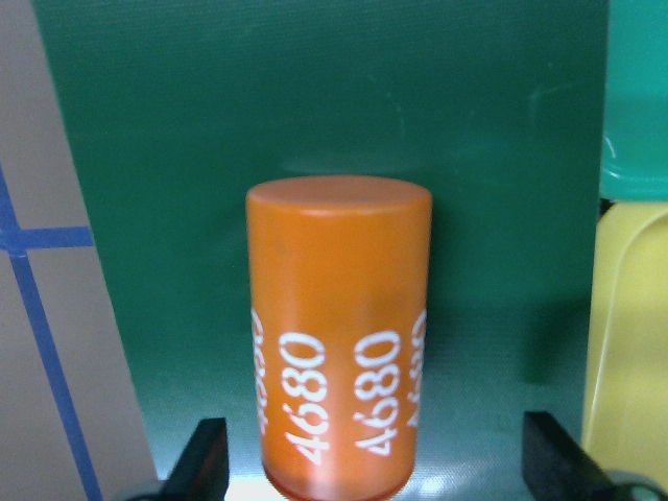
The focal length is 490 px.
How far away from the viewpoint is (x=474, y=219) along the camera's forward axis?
13.7 cm

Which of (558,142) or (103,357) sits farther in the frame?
(103,357)

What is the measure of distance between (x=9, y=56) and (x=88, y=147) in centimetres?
11.0

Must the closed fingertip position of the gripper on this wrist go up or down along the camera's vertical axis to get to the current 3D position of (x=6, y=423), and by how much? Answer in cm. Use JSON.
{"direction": "down", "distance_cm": 4.1}

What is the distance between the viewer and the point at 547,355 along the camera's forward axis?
14.8 cm

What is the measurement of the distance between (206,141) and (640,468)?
252 millimetres

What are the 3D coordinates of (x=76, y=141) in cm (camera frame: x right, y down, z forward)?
(-7.5, -3.2, 14.0)

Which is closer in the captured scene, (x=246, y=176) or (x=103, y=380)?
(x=246, y=176)

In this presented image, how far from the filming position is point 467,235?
5.47 inches

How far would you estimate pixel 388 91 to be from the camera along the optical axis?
129 mm

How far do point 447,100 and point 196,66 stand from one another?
0.068 meters

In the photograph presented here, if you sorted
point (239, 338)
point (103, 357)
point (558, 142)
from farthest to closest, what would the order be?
point (103, 357), point (239, 338), point (558, 142)

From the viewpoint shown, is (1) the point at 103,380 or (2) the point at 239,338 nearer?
(2) the point at 239,338

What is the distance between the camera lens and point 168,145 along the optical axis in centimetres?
13.9

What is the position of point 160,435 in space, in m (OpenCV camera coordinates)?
(-0.062, 0.065, 0.171)

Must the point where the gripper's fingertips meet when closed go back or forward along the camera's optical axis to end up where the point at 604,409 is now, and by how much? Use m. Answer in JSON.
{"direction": "forward", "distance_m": 0.068}

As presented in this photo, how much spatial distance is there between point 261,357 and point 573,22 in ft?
0.375

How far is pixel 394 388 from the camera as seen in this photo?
0.122 meters

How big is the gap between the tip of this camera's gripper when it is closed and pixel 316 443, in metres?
0.042

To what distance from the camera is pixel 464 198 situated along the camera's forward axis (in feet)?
0.445

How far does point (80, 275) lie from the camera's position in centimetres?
23.8

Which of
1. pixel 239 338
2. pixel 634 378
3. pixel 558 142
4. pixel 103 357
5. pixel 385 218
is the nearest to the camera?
pixel 385 218

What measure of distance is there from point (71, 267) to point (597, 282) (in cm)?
23.4

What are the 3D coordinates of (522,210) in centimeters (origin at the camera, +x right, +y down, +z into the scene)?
(5.2, -1.1, 13.5)

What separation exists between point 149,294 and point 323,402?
0.230 feet

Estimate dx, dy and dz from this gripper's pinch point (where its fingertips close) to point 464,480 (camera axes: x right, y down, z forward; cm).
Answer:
(3.2, 2.1, 0.6)

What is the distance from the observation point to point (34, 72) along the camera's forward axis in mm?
209
